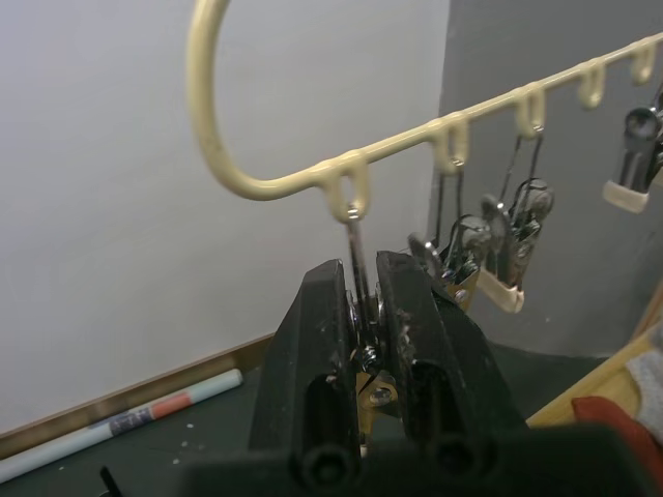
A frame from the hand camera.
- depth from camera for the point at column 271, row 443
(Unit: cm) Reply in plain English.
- The point at column 271, row 443 is at a depth of 6.3 cm.
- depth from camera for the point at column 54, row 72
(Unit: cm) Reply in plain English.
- The point at column 54, row 72 is at a depth of 59.6 cm.
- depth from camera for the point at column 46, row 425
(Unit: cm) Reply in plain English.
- The point at column 46, row 425 is at a depth of 85.0 cm.
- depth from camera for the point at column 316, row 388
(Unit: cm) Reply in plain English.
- The point at column 316, row 388 is at a depth of 6.5 cm.
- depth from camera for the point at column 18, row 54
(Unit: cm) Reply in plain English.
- The point at column 18, row 54 is at a depth of 56.8 cm.
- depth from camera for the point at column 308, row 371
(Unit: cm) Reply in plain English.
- The point at column 308, row 371 is at a depth of 6.6 cm.
